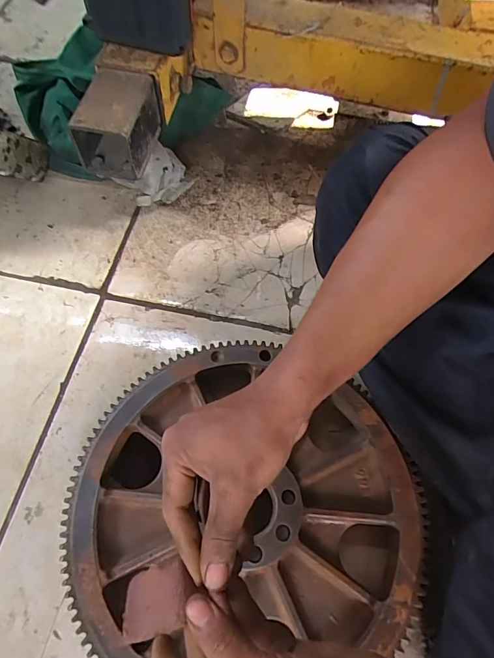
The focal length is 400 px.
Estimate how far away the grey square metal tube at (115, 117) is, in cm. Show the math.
Edges: (115, 69), (115, 178)
Physical size ≈ 12.0 cm
Size in pixels = 178 − 69 = 109 px
Depth = focal length × physical size ÷ size in pixels = 400 × 12.0 ÷ 109 = 44.0 cm
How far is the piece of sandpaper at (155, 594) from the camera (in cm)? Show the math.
Edges: (171, 557), (171, 635)
Physical size ≈ 5.1 cm
Size in pixels = 635 − 557 = 78 px
Depth = focal length × physical size ÷ size in pixels = 400 × 5.1 ÷ 78 = 26.2 cm
